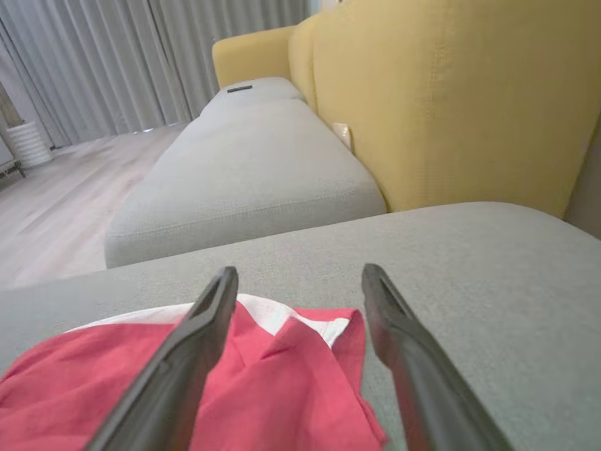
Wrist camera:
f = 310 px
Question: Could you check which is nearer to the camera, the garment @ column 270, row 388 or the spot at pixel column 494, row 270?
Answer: garment @ column 270, row 388

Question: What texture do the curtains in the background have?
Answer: Vertical folds

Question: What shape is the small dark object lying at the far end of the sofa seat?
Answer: It is a thin, flat, elongated shape.

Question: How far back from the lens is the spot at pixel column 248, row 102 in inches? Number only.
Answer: 56.6

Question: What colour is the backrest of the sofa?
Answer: The sofa's backrest is yellow.

